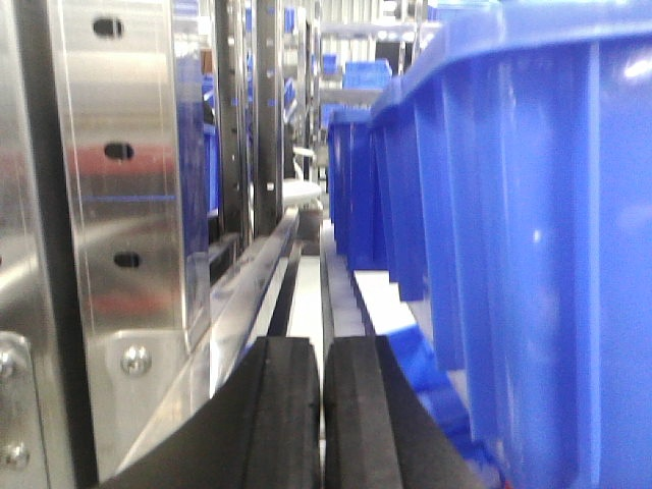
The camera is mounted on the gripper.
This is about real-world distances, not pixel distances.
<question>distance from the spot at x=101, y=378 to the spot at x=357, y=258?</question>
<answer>Estimated: 33.2 cm.</answer>
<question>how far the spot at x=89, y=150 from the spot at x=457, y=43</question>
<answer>Straight line: 15.8 cm.</answer>
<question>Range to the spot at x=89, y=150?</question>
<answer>It's about 22.2 cm away.</answer>
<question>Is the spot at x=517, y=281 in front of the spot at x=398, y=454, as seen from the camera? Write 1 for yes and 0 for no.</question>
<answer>0</answer>
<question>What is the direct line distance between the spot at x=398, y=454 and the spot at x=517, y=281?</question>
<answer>About 11.9 cm apart.</answer>
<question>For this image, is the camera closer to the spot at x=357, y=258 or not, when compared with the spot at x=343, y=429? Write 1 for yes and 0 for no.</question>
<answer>0</answer>
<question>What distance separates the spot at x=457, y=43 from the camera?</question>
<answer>Close to 16.5 cm.</answer>
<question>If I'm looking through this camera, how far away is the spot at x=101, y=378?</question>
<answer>Looks like 25.5 cm.</answer>
